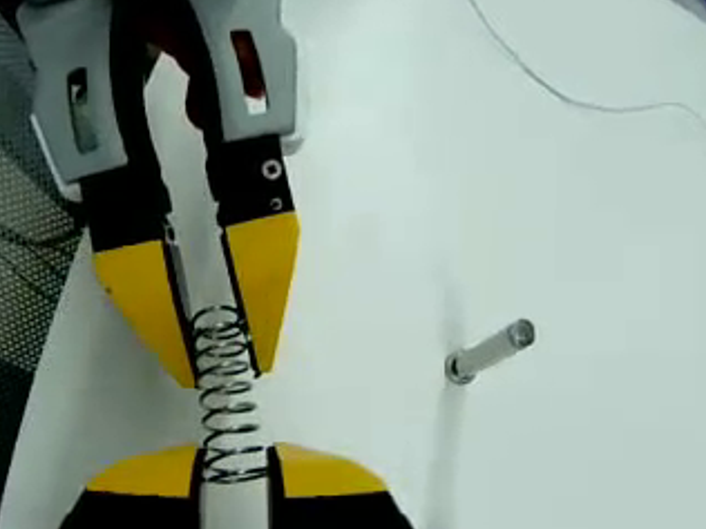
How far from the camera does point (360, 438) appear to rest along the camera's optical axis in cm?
19.8

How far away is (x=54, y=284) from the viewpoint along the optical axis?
0.716 feet

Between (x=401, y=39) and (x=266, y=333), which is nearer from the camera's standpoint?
(x=266, y=333)

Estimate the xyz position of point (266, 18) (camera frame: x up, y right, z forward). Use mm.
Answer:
(70, -22, 121)

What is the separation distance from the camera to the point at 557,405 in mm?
226

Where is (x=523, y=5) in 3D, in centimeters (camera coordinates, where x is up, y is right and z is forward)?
(24.3, 18.3, 39.4)

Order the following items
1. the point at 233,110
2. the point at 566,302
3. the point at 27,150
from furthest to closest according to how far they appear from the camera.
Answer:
1. the point at 566,302
2. the point at 27,150
3. the point at 233,110

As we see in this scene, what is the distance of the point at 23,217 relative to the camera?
19.2 cm

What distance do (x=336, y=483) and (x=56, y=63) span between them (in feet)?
0.43

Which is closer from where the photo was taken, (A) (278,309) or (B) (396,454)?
(A) (278,309)

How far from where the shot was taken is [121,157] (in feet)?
0.38

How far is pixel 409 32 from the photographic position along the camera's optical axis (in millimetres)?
329

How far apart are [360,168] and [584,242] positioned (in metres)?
0.15

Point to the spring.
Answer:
(222, 380)

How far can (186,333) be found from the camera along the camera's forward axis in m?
0.13

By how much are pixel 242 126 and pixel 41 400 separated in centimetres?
15.4

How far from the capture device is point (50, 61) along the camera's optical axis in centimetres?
10.6

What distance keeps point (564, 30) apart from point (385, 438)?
16.03 inches
